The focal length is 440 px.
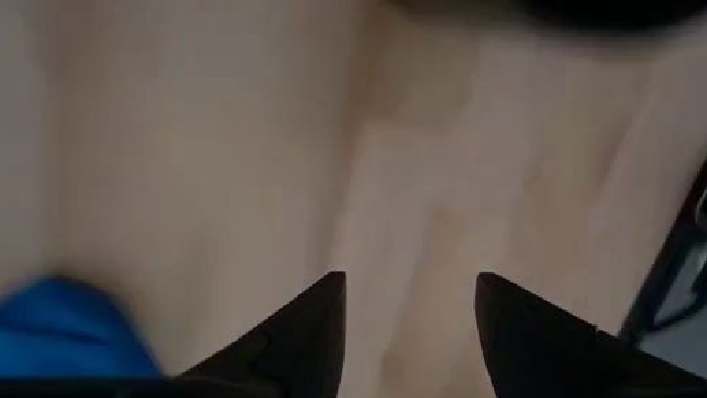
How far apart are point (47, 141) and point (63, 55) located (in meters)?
0.039

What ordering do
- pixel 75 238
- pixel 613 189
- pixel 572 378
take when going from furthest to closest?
pixel 613 189, pixel 75 238, pixel 572 378

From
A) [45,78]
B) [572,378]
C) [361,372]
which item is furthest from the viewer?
[361,372]

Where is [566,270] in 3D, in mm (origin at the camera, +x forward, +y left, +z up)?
(256, -127, -42)

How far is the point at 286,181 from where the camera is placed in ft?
0.726

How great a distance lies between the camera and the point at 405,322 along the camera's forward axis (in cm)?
25.7

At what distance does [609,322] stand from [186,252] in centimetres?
25.9

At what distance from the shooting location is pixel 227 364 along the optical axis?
63mm

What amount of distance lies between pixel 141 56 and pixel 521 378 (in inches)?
7.63

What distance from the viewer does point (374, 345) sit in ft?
0.853

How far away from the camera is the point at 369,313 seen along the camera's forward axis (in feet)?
0.828

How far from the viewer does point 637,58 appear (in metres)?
0.217

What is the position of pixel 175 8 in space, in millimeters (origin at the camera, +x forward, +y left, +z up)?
(191, 74, 79)

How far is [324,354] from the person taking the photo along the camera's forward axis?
0.263 ft

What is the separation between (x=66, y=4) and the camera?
0.614ft

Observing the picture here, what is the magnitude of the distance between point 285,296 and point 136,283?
0.251ft

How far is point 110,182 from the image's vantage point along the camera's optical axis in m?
0.213

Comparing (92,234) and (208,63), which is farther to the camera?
(92,234)

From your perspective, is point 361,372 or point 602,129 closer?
point 602,129

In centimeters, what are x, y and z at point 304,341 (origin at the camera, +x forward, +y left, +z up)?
(7.0, 0.8, -2.3)

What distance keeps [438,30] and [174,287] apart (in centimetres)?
18.4

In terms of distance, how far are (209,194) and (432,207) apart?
0.371ft

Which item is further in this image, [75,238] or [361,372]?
[361,372]
